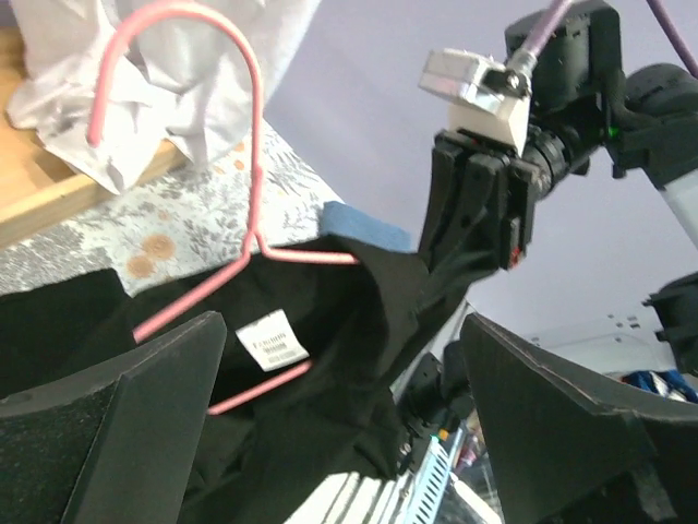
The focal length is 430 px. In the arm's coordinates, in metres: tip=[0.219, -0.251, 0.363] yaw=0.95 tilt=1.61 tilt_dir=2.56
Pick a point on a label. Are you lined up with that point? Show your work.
Label: at (267, 338)
Spot straight below the gripper: (112, 518)
Offset right in the image ≈ 0.015 m
Offset up in the image ≈ 0.053 m
Image right, in the arm's axes = (cos(yaw), sin(yaw)) = (cos(0.95), sin(0.95)) = (0.582, 0.813)
Image up, in the arm's axes = (-sin(yaw), cos(yaw)) = (-0.813, 0.582)
Move = offset right × image right + offset up × image up = 0.015 × (0.582, 0.813) + 0.053 × (-0.813, 0.582) = (-0.034, 0.043) m
Target = tip + move = (0.219, -0.251) + (-0.034, 0.043) = (0.185, -0.208) m
Length of the move = √((-0.034)² + 0.043²) = 0.055 m
Lined up (within 0.02 m)? 0.055 ≥ 0.02, so no
